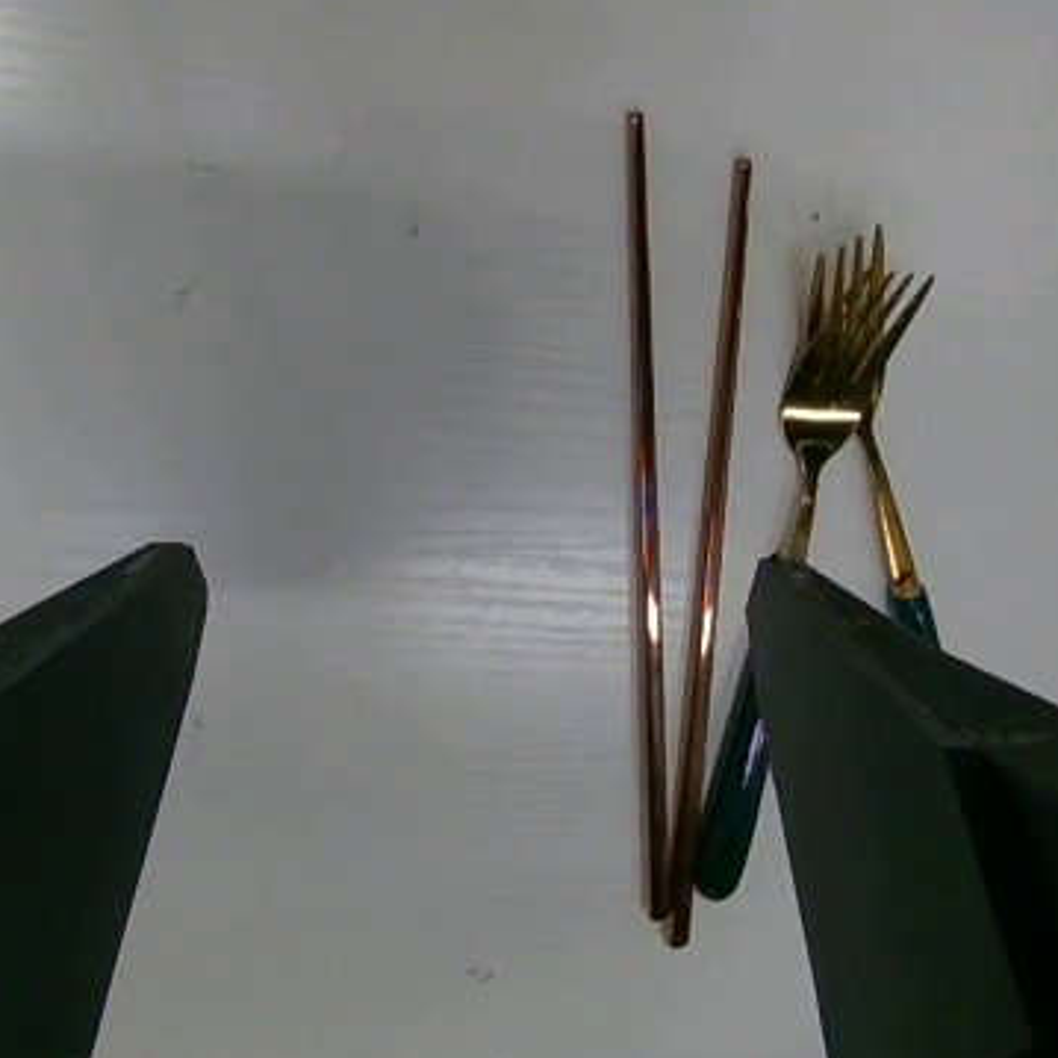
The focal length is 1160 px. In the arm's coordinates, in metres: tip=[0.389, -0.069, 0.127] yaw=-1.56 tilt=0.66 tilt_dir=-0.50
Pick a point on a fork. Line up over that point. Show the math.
Fork: pixel (850, 334)
Where the gripper would land: (302, 369)
Gap right in the image ≈ 0.136 m
Gap up in the image ≈ -0.001 m
Image right, in the arm's axes = (cos(yaw), sin(yaw)) = (cos(-1.56), sin(-1.56)) = (0.011, -1.000)
Image up, in the arm's axes = (-sin(yaw), cos(yaw)) = (1.000, 0.011)
Move = gap right · image right + gap up · image up = 0.136 · (0.011, -1.000) + (-0.001) · (1.000, 0.011) = (0.000, -0.136) m
Goal = tip + move = (0.389, -0.069) + (0.000, -0.136) = (0.389, -0.205) m
Distance to move = √(0.000² + (-0.136)²) = 0.136 m
Lined up before the move (within 0.02 m)? 0.136 ≥ 0.02, so no
